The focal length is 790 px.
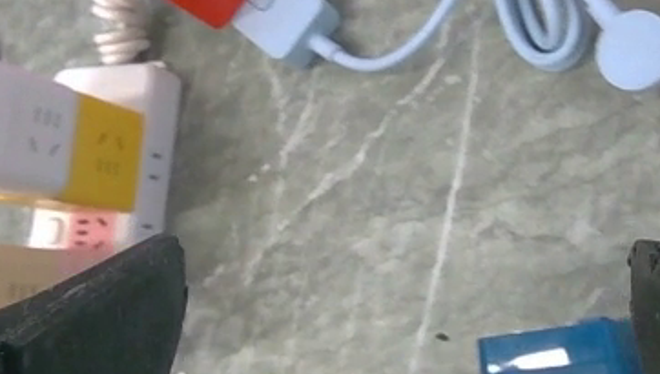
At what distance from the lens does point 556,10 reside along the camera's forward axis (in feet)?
1.194

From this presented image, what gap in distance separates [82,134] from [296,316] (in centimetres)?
14.9

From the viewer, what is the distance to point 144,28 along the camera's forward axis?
1.745ft

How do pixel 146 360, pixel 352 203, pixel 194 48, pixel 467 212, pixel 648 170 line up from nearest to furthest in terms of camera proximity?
pixel 146 360, pixel 648 170, pixel 467 212, pixel 352 203, pixel 194 48

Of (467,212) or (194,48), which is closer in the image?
(467,212)

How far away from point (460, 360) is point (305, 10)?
8.09 inches

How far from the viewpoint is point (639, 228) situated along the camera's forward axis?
14.17 inches

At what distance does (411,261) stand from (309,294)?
0.207ft

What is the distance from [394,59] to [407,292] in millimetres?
122

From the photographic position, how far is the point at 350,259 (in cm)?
43.3

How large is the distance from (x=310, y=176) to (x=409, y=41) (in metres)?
0.098

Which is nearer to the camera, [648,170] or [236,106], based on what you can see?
[648,170]

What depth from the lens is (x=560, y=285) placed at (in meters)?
0.375

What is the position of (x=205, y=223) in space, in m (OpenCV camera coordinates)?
(-0.072, 0.021, 0.484)

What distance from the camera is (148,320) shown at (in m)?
0.136

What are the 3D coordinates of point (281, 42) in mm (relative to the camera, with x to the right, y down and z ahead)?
(-26, -80, 443)

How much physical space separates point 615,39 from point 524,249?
0.112 meters

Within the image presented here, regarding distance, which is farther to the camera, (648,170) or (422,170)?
(422,170)

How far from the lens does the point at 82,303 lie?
0.365 ft

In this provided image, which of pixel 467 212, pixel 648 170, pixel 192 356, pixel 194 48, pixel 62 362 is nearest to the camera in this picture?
pixel 62 362

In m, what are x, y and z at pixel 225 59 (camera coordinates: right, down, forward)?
(-0.063, -0.079, 0.497)

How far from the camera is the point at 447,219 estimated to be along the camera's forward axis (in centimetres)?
40.9

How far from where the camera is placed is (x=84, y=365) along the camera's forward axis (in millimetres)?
112
